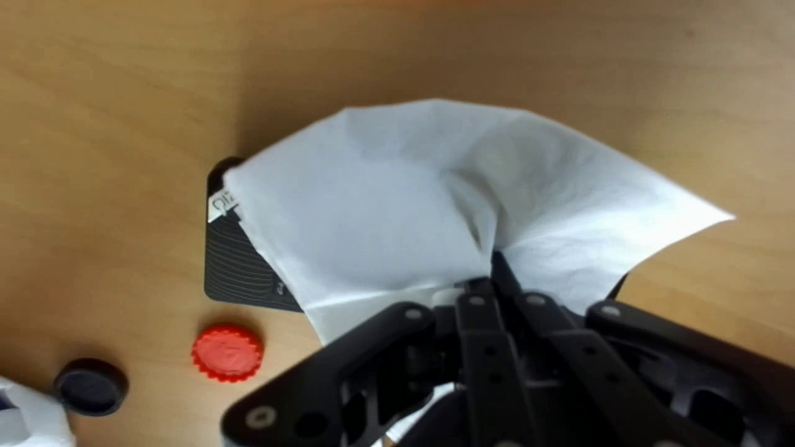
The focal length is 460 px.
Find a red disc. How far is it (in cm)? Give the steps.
Location: (228, 352)
Endpoints: (192, 345), (262, 359)
Apparent span = √((262 - 192)² + (359 - 345)²) = 71 px
Physical span ≈ 3.2 cm
Depth = focal length × physical span / apparent span = 460 × 3.2 / 71 = 20.7 cm
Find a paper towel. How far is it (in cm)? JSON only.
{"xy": [372, 205], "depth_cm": 15.7}
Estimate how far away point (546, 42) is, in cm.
16.3
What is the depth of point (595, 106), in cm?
17.4
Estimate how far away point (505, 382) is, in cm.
8.8
